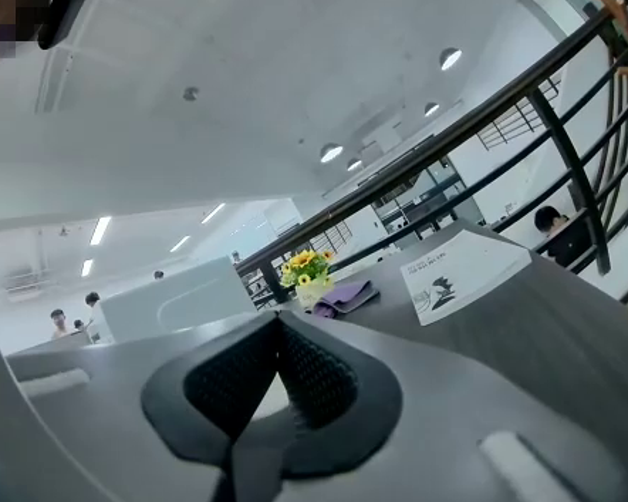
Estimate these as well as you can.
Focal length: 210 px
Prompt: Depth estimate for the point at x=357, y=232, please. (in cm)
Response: 617.8 cm.

